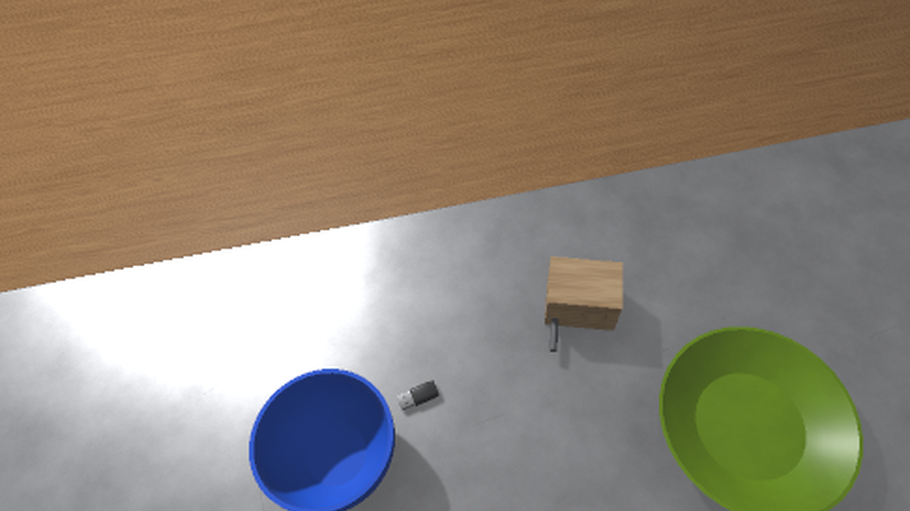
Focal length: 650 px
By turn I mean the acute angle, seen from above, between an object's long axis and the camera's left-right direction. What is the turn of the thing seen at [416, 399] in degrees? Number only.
22
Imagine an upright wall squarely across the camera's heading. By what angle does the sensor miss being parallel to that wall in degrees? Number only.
59
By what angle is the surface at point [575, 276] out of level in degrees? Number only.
0
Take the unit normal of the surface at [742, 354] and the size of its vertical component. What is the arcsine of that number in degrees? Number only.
55
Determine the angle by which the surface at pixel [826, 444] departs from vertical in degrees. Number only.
56
